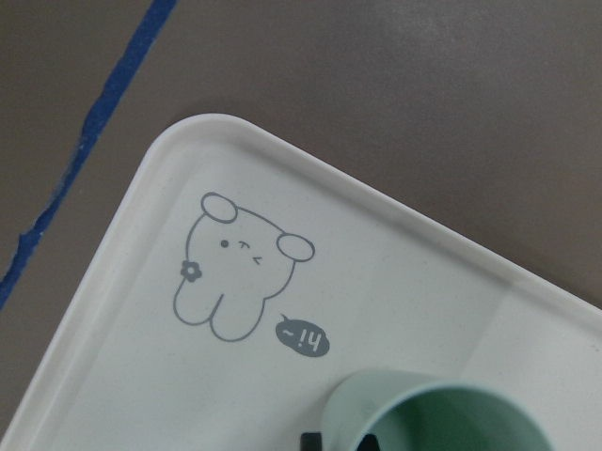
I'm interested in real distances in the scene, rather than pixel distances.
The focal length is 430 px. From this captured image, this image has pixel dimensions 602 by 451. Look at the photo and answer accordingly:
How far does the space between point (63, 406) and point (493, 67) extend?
269mm

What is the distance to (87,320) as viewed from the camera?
20.8 centimetres

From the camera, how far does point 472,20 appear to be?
0.699 feet

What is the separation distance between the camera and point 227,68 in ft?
0.682

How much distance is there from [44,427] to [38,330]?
0.047m

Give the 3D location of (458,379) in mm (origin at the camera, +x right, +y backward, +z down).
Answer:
(80, -220, 79)

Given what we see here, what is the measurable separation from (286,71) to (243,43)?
0.024 m

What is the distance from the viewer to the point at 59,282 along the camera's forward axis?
210 mm

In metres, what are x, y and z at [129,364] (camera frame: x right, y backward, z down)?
(-0.084, -0.211, 0.068)

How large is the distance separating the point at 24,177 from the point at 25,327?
0.073 m

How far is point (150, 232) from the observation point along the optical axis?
207 millimetres

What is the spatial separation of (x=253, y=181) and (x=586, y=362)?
19.4 centimetres

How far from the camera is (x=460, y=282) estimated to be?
0.714 ft

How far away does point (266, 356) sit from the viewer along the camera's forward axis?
215mm

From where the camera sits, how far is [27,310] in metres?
0.210

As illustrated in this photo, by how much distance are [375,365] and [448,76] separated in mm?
148

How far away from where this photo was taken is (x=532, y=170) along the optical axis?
8.63 inches

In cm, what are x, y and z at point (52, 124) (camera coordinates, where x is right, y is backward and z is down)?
(-11.8, -20.5, -4.7)
